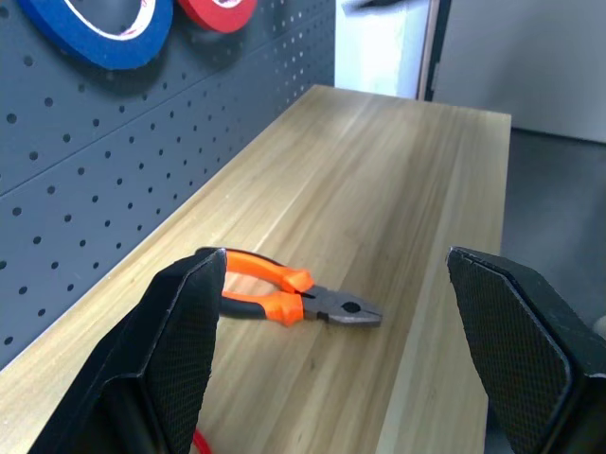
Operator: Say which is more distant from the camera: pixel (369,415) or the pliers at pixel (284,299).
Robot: The pliers at pixel (284,299).
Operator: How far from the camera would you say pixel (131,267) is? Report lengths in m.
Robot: Approx. 0.313 m.
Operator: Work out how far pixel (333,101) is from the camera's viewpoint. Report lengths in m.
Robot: Approx. 0.549 m.
